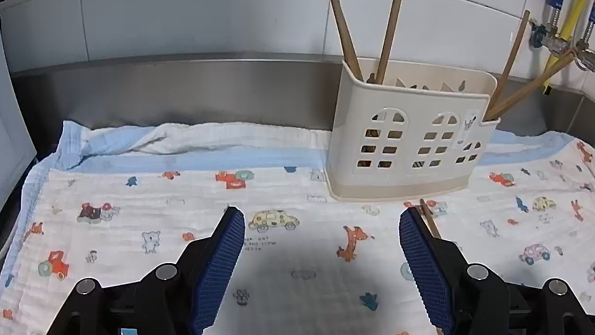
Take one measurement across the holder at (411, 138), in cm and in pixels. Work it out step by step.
Real size ≈ 15.5 cm
Edges: (412, 62), (412, 197)
Apparent size = 197 − 62 = 135 px
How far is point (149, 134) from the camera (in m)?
0.335
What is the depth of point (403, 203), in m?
0.331
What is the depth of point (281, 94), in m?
0.369
